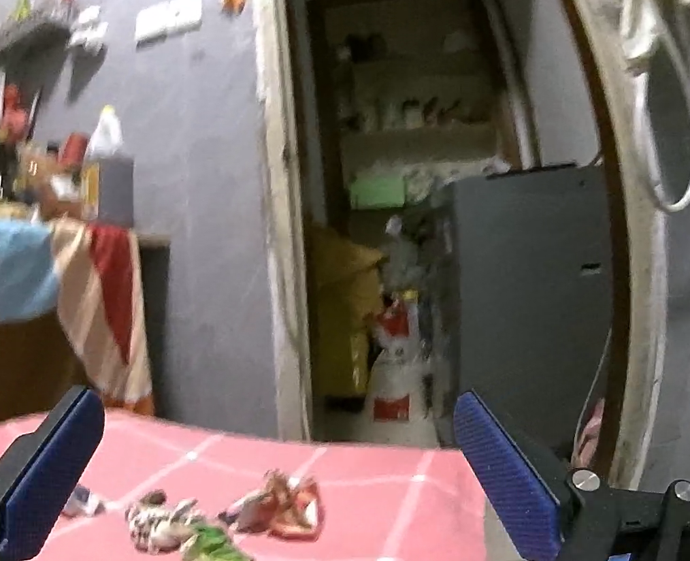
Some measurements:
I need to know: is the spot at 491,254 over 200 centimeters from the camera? no
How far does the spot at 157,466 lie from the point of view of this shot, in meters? 0.324 meters
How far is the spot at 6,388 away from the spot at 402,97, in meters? 2.001 meters
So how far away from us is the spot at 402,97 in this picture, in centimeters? 193.0 centimeters
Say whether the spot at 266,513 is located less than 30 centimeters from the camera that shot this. yes
